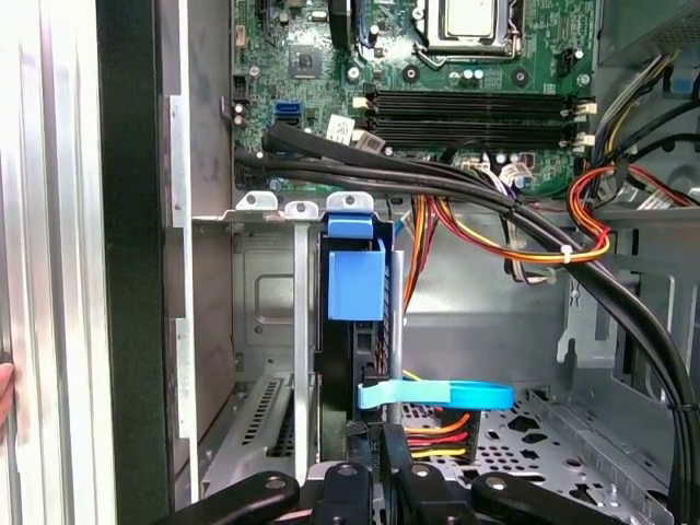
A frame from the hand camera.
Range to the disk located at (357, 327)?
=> 16.9 centimetres
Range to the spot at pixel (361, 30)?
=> 27.8 centimetres
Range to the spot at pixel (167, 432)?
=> 15.0 centimetres
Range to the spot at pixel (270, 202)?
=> 15.8 centimetres
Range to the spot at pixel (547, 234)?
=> 23.3 centimetres
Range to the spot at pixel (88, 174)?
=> 30.9 centimetres
